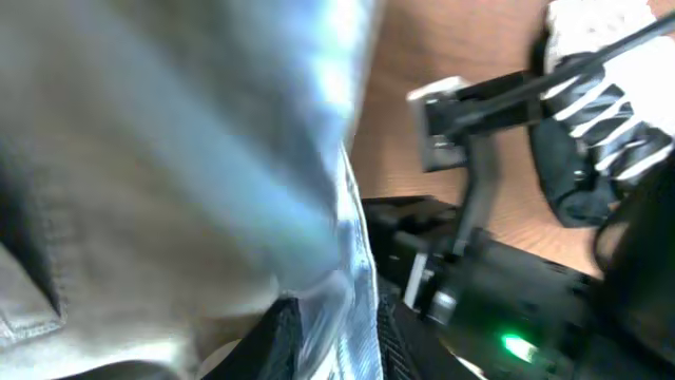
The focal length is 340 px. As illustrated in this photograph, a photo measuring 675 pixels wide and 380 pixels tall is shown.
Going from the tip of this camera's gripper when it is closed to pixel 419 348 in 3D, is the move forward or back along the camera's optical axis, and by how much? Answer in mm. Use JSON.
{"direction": "back", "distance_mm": 30}

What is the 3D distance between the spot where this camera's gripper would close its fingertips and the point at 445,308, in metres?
0.07

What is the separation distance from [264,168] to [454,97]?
0.11 metres

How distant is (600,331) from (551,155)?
1.155 ft

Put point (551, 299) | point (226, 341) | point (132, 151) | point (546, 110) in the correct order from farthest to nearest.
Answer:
point (546, 110) > point (226, 341) > point (132, 151) > point (551, 299)

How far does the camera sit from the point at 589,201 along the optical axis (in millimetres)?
425

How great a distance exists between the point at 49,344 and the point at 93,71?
0.12 m

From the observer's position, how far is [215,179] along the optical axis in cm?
18.2

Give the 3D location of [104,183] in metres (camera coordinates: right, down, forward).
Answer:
(-0.108, -0.004, 0.155)

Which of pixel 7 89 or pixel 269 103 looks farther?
pixel 269 103

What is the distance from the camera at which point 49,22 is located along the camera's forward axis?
0.14 metres

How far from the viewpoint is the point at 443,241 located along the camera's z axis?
0.14 meters

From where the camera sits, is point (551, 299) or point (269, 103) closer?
point (551, 299)

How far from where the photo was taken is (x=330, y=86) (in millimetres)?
230

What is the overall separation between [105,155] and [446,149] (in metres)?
0.15

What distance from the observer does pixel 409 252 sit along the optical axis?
0.435 ft

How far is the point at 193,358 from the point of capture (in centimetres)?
18.1

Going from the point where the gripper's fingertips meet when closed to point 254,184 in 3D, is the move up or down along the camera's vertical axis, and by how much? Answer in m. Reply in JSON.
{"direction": "up", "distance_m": 0.038}

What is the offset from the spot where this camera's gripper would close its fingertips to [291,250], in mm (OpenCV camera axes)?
(-28, 1, 104)

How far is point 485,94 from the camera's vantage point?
13.9 centimetres

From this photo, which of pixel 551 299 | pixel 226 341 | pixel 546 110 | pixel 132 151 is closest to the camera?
pixel 551 299

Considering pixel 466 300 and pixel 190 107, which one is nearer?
pixel 466 300

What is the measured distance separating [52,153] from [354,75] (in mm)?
184

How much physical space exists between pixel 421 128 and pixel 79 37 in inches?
6.03

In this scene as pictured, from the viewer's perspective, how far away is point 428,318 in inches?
5.87

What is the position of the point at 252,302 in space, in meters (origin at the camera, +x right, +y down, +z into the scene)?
(-0.050, 0.063, 0.195)

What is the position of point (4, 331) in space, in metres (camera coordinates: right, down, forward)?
(-0.136, 0.057, 0.137)
